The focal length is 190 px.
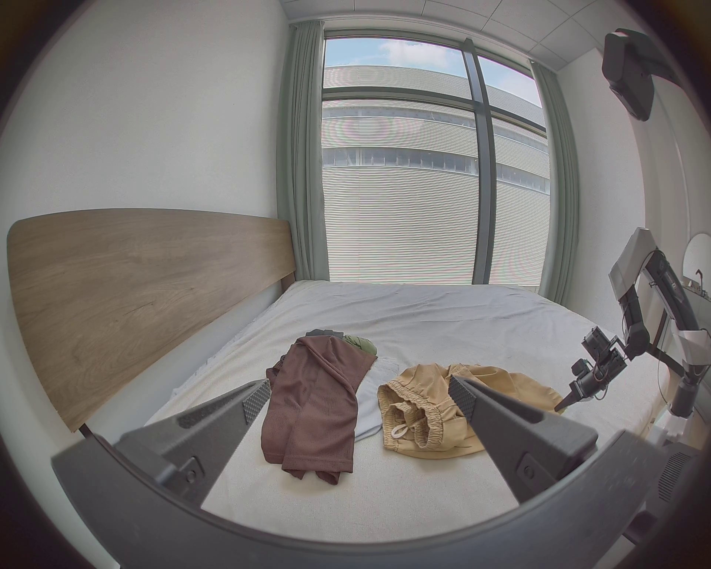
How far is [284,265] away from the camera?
1270mm

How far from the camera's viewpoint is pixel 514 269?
1.476 m

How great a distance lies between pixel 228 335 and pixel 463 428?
837 mm

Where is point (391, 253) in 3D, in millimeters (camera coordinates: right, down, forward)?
(298, -256, 1543)

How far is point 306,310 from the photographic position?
927 mm

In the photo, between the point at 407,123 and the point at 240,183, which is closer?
the point at 240,183

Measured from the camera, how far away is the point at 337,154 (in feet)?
4.452

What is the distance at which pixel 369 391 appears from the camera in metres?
0.426

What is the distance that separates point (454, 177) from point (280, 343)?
174.7 centimetres

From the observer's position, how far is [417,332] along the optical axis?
0.748 meters

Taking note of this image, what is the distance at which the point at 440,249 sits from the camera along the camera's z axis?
5.048ft

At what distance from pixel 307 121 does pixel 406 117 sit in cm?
81.9

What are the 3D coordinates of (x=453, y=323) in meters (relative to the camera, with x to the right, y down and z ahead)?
(0.447, 0.174, 0.807)

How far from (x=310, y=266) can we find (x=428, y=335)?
1.034 m

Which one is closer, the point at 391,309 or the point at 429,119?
the point at 391,309

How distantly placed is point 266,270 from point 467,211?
1634 mm

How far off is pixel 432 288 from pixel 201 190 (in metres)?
1.439

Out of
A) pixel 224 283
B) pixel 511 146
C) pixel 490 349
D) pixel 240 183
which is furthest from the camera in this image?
pixel 511 146

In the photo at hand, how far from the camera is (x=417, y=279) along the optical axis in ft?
5.236

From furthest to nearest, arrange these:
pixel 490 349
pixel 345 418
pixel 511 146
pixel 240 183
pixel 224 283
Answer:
pixel 511 146
pixel 240 183
pixel 224 283
pixel 490 349
pixel 345 418

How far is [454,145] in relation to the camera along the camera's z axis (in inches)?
51.79

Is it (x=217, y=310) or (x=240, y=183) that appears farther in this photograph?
(x=240, y=183)

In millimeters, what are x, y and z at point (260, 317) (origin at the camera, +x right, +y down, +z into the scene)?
(-437, 150, 829)
